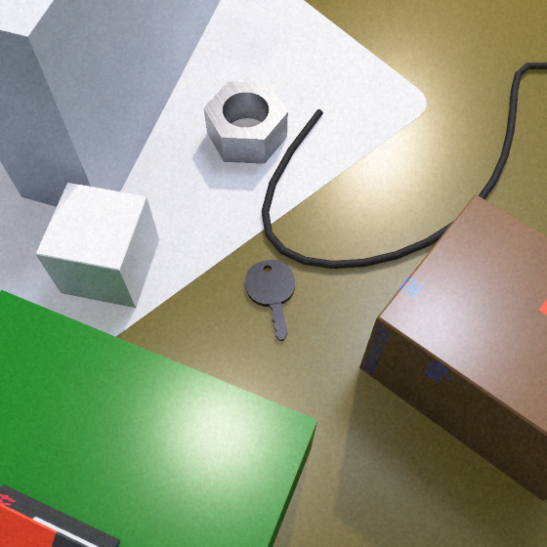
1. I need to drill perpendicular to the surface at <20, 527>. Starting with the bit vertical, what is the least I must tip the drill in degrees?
~34 degrees
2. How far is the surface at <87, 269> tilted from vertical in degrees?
~1 degree
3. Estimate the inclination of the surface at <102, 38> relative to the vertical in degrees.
~0 degrees
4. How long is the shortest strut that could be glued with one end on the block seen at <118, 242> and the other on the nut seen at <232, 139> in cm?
~5.8 cm
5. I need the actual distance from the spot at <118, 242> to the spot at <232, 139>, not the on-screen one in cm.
~8.9 cm
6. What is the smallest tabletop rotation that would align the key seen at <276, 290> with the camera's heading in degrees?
~11 degrees
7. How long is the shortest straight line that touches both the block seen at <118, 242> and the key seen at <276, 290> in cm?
~4.7 cm
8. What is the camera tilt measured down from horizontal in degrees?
~62 degrees
